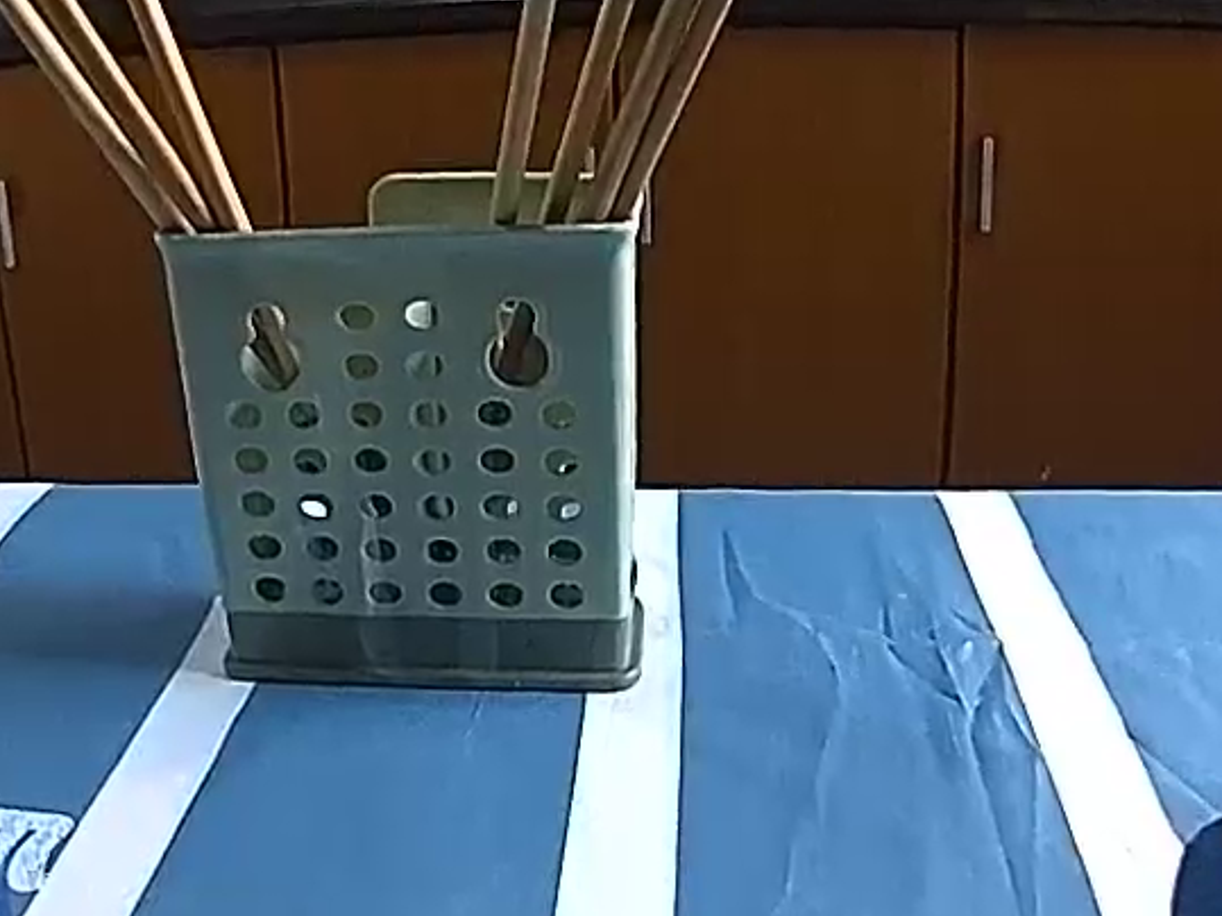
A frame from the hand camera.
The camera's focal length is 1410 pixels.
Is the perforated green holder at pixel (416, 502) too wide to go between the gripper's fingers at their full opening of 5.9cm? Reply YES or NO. YES
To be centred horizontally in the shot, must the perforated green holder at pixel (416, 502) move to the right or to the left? Right
